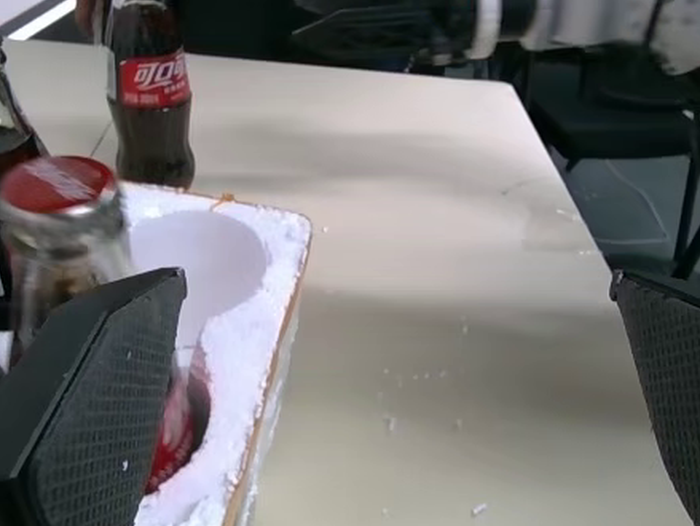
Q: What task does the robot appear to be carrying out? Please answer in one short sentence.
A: The robot appears to be placing a glass bottle into, or removing it from, a white foam holder.
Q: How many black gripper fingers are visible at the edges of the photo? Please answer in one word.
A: Two
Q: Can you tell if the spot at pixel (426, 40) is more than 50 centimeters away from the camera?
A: no
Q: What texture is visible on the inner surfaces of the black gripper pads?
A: A fine, grid-like texture
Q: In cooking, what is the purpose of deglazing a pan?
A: To loosen browned bits for a sauce
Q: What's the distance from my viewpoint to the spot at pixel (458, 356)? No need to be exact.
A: Roughly 37 centimeters from the viewpoint.
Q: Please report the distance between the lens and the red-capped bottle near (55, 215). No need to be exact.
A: About 15 centimeters.
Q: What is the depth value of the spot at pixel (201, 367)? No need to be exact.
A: 22 centimeters.
